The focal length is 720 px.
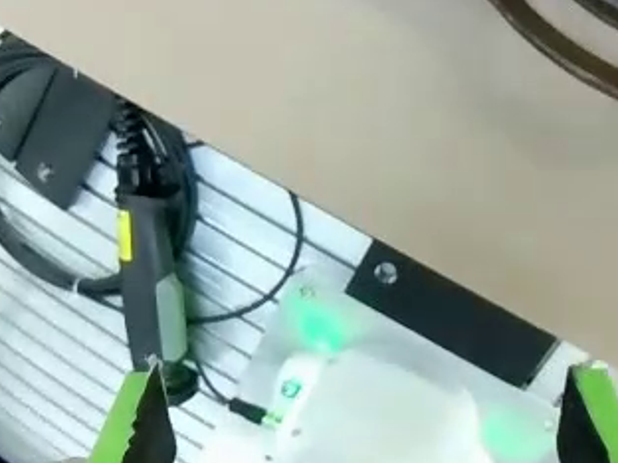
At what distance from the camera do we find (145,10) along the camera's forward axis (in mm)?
353

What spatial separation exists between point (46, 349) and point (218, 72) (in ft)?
1.365

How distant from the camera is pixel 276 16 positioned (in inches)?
13.16

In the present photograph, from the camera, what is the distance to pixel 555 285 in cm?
33.8

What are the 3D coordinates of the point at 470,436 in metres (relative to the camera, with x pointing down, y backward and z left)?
(0.156, -0.521, -0.120)

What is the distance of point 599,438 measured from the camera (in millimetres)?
109

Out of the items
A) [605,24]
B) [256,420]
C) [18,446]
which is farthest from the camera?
[18,446]

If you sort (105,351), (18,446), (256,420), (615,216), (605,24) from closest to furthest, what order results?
(605,24)
(615,216)
(256,420)
(105,351)
(18,446)

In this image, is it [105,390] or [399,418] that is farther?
[105,390]

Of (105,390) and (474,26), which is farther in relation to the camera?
(105,390)

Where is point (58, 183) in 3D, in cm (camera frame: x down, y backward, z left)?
(-3.8, -57.2, 20.8)

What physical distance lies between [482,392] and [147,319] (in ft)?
0.860

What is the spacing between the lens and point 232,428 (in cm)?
58.1

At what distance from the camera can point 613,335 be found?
337mm

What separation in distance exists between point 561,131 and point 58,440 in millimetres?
603

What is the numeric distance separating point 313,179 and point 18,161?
335 mm

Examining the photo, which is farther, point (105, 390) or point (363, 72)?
point (105, 390)

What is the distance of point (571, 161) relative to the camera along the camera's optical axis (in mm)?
315

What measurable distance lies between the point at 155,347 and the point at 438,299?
225 mm

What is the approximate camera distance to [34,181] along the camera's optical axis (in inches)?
22.81

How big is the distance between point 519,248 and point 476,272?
25 mm

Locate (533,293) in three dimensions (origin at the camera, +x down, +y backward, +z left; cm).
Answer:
(3.2, -34.2, -11.0)

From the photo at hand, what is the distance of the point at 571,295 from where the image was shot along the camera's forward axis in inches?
13.26
